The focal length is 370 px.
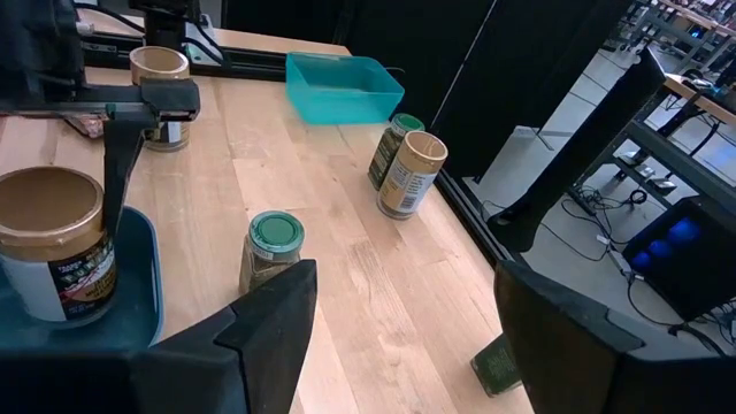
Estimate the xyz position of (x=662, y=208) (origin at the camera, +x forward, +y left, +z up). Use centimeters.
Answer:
(265.6, -210.7, 0.2)

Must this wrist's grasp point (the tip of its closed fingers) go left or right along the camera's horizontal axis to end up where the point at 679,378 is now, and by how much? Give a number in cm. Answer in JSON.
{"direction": "right", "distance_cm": 3.1}

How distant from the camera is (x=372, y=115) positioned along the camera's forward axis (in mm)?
663

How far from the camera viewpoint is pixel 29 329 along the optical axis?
290mm

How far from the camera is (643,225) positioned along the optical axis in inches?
98.35

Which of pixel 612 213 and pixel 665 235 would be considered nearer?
pixel 665 235

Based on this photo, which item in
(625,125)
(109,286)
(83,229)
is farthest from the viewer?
(625,125)

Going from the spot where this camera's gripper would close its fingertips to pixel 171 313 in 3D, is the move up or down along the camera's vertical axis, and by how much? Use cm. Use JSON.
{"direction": "down", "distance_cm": 7.6}

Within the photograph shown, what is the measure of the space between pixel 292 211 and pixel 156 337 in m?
0.237

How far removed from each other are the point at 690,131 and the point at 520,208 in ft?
5.996

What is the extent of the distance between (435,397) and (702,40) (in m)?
5.098

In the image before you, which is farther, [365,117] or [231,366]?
[365,117]

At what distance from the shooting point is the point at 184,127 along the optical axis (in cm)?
46.4

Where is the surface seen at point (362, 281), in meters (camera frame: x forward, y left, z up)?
(0.429, 0.008, -0.083)

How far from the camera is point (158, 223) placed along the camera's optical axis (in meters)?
0.396

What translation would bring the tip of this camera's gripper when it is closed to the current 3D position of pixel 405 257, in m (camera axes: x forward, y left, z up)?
(0.366, -0.034, -0.042)

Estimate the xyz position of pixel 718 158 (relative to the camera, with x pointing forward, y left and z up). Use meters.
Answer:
(2.602, -2.451, 0.359)

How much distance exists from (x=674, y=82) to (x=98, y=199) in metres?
2.755

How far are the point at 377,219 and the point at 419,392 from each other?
225mm

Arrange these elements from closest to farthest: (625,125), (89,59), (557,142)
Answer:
1. (89,59)
2. (625,125)
3. (557,142)

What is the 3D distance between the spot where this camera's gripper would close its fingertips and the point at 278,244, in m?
0.205

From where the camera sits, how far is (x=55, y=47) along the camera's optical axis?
201mm

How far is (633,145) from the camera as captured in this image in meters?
2.751

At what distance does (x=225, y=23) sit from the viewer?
4.305 ft

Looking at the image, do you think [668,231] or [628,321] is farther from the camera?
[668,231]

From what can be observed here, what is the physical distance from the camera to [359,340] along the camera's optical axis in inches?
14.82

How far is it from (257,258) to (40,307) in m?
0.145
